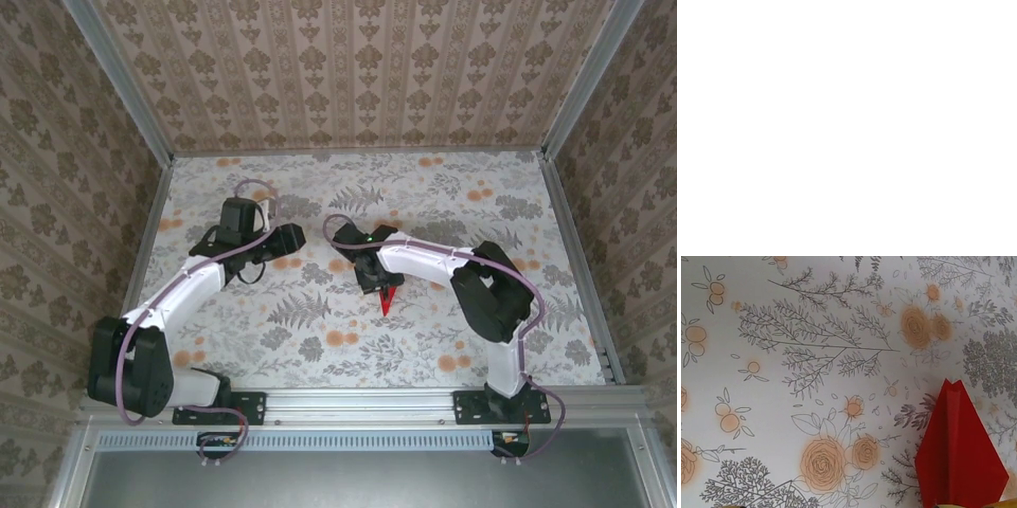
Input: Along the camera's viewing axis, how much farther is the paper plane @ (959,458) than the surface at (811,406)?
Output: 2.2 inches.
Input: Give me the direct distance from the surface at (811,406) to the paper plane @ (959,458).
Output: 5.9 inches.
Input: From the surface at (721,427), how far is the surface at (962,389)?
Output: 9.4 inches.
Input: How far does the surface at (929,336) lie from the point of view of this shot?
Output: 14.1 inches.
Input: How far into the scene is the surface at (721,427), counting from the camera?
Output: 8.4 inches.
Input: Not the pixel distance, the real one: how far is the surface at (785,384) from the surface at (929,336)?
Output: 7.0 inches.
